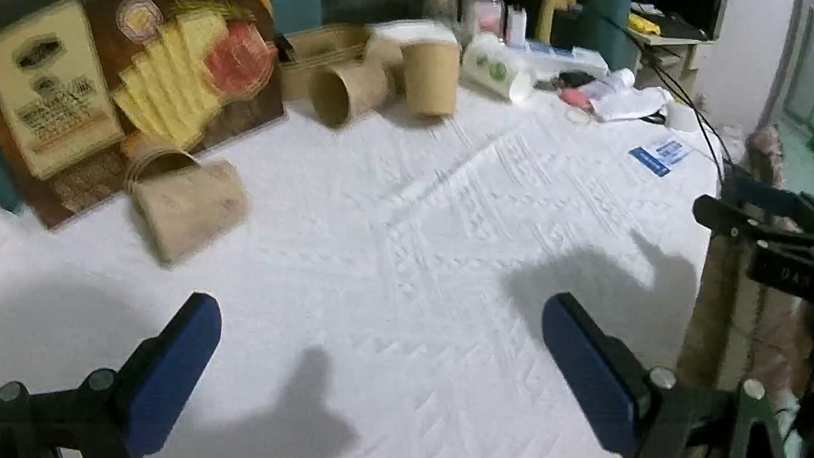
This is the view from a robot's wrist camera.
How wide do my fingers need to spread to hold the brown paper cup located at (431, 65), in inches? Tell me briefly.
About 2.4 inches across.
